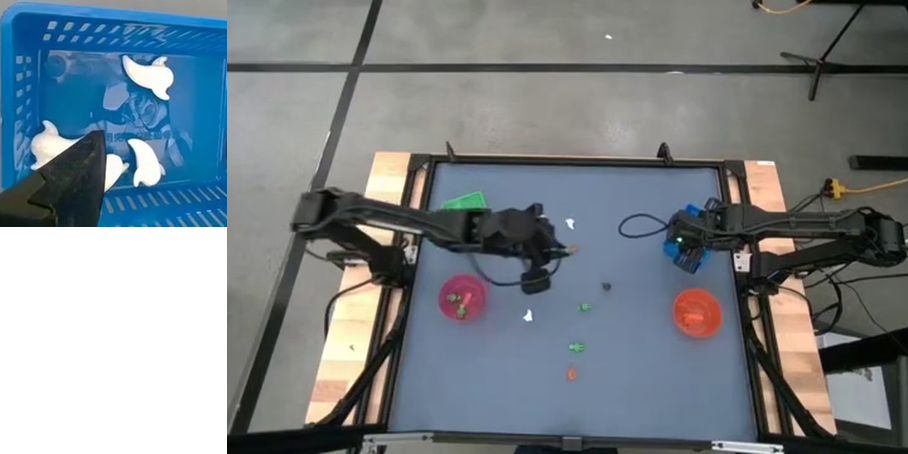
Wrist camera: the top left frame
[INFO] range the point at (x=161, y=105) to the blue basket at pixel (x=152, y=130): 1.7 cm
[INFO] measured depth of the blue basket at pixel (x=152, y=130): 20.3 cm
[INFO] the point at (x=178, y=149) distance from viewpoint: 20.9 cm
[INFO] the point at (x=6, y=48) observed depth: 11.9 cm
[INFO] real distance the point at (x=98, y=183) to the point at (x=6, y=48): 6.2 cm
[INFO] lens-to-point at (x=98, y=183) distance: 9.3 cm
